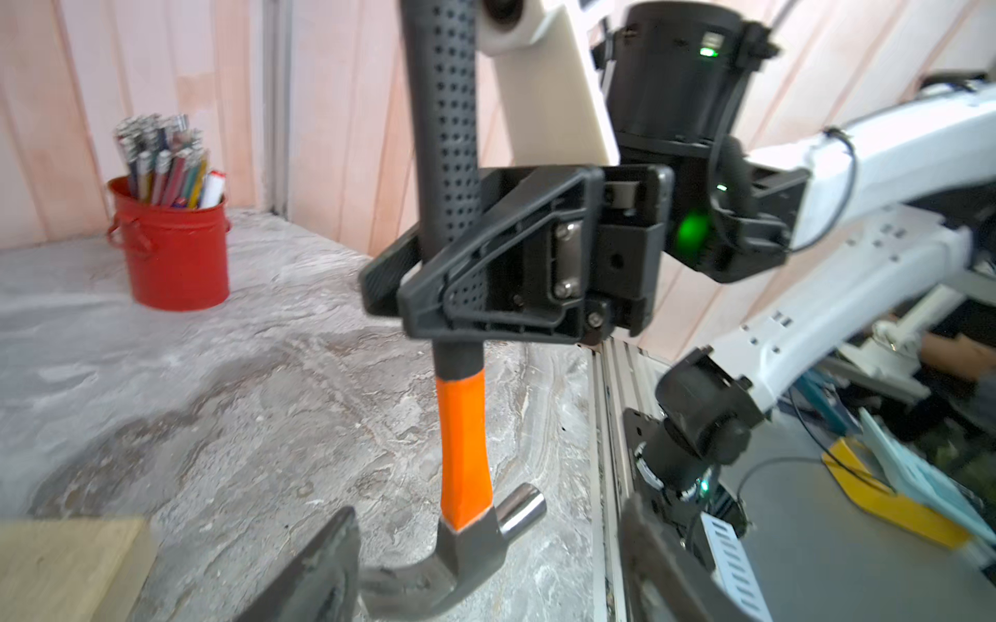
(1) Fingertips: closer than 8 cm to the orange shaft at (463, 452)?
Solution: Yep.
